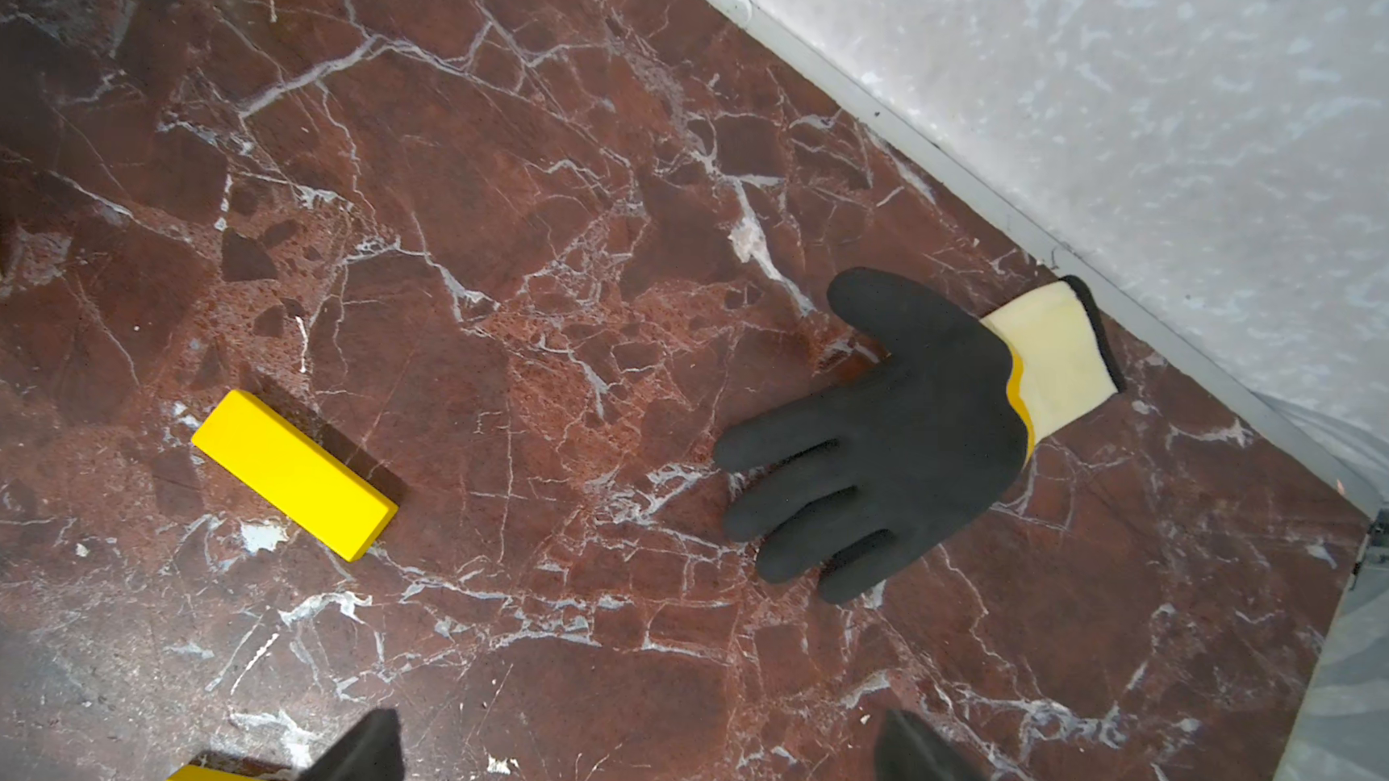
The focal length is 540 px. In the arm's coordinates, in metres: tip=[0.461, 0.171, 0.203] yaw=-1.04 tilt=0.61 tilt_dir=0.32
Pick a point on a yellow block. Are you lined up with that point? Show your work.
Yellow block: at (294, 474)
Spot straight below the gripper: (587, 573)
Offset right in the picture ≈ -0.139 m
Offset up in the picture ≈ 0.047 m
Picture right, in the arm's axes = (cos(yaw), sin(yaw)) = (cos(-1.04), sin(-1.04)) = (0.506, -0.862)
Picture up, in the arm's axes = (-sin(yaw), cos(yaw)) = (0.862, 0.506)
Move = offset right × picture right + offset up × picture up = -0.139 × (0.506, -0.862) + 0.047 × (0.862, 0.506) = (-0.030, 0.144) m
New position = tip + move = (0.461, 0.171) + (-0.030, 0.144) = (0.431, 0.315) m
Distance to move = √((-0.030)² + 0.144²) = 0.147 m
Lined up (within 0.02 m)? 0.147 ≥ 0.02, so no
